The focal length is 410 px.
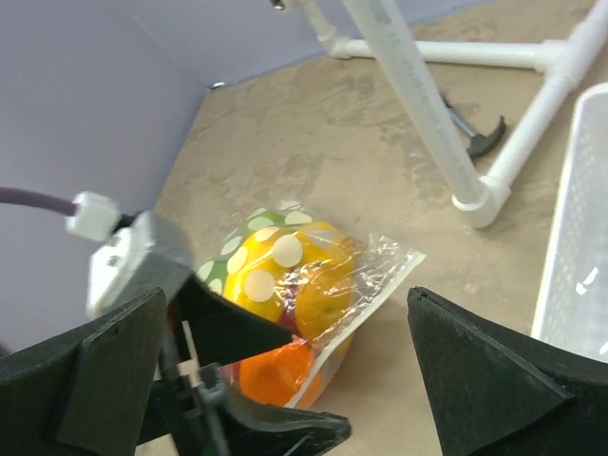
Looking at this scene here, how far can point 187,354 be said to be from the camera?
9.77 inches

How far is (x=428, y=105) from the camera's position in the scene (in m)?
0.29

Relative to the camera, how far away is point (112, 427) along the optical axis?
0.10 meters

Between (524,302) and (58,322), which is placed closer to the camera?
(524,302)

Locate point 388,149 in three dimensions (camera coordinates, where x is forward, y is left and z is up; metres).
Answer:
(0.537, -0.108, 0.101)

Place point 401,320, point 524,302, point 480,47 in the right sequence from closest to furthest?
point 524,302 → point 401,320 → point 480,47

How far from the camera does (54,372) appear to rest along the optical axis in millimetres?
79

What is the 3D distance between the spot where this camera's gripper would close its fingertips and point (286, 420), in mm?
108

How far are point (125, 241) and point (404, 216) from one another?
1.157 ft

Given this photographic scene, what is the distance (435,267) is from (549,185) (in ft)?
0.43

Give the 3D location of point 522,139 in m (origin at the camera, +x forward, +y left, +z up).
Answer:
(0.408, -0.212, 0.087)

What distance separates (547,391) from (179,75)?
0.96 m

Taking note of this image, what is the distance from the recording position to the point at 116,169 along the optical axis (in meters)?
0.79

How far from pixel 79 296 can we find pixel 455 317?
2.504 ft

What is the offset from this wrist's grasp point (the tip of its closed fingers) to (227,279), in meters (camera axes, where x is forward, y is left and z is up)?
(0.255, 0.069, -0.023)

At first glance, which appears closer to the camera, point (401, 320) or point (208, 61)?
point (401, 320)

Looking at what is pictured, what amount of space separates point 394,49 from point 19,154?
2.158 ft

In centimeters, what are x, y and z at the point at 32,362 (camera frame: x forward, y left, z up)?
(8.1, 5.5, -2.7)

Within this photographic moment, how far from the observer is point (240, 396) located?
205 millimetres

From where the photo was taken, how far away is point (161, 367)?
0.20 meters

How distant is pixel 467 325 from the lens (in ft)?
0.35

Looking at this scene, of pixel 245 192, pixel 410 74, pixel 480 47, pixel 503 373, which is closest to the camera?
pixel 503 373

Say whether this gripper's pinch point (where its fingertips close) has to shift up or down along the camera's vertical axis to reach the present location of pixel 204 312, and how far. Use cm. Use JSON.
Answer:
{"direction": "down", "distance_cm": 3.0}

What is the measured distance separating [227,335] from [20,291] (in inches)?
21.16

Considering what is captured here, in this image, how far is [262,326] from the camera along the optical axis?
12.31 inches

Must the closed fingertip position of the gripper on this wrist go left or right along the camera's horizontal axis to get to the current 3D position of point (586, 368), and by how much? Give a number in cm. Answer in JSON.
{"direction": "right", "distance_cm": 6.0}

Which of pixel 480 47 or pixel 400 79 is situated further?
pixel 480 47
